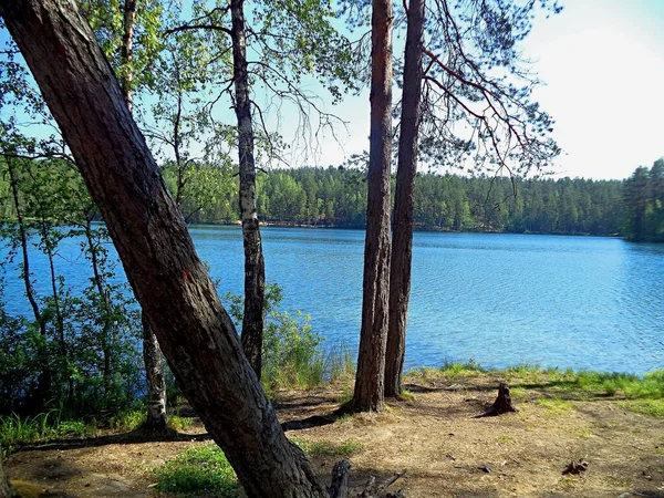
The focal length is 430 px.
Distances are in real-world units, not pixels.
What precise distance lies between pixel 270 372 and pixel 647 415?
6407mm

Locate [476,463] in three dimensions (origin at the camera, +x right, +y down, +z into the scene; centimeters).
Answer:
(152, 225, 457)

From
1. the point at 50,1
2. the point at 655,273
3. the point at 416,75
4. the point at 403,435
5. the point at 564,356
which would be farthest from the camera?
the point at 655,273

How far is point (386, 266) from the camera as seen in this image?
606 cm

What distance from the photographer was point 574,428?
18.9 ft

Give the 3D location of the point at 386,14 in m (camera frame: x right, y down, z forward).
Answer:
(0.74, -3.18, 5.91)

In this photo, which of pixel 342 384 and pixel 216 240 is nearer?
pixel 342 384

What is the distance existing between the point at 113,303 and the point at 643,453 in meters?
7.74

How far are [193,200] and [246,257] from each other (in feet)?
5.82

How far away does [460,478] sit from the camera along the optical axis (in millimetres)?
4199

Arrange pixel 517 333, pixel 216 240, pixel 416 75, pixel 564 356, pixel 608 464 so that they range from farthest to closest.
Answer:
pixel 216 240, pixel 517 333, pixel 564 356, pixel 416 75, pixel 608 464

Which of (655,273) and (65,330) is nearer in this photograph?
(65,330)

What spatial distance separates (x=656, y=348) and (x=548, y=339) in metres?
3.20

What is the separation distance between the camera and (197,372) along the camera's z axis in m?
1.89

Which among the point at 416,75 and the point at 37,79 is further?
the point at 416,75

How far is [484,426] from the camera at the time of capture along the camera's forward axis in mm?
5789

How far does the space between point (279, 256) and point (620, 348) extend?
885 inches

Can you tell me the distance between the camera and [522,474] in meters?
4.30

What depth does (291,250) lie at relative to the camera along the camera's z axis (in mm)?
36938

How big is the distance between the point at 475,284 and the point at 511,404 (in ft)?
63.1

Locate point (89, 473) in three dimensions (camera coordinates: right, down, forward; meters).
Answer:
(-2.41, 2.22, 4.30)

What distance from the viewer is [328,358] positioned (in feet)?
34.4

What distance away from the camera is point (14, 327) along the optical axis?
6398mm
